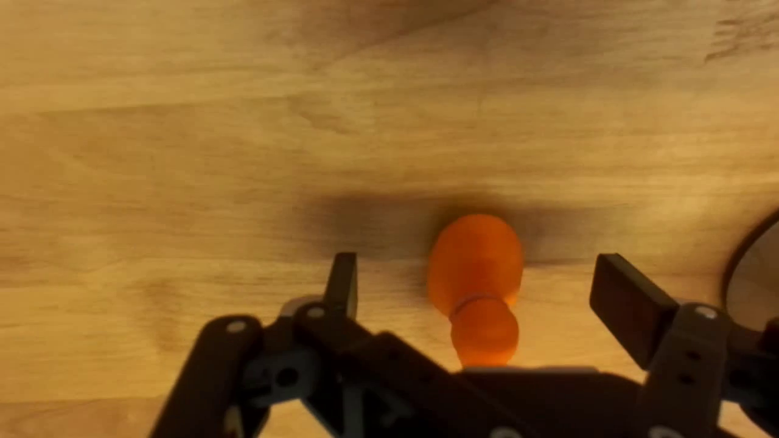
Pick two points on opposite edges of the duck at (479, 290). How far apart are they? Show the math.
True span: about 3.3 cm
Edges: (427, 290), (519, 290)
Span in the image = 519 - 427 = 92 px
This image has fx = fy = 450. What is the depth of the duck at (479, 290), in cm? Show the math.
Depth = focal length * true span / span in the image = 450 * 3.3 / 92 = 16.1 cm
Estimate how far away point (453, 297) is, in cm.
15.6
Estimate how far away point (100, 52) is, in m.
0.14
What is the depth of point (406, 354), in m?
0.09
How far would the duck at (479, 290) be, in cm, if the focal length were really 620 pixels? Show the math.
Depth = focal length * true span / span in the image = 620 * 3.3 / 92 = 22.2 cm
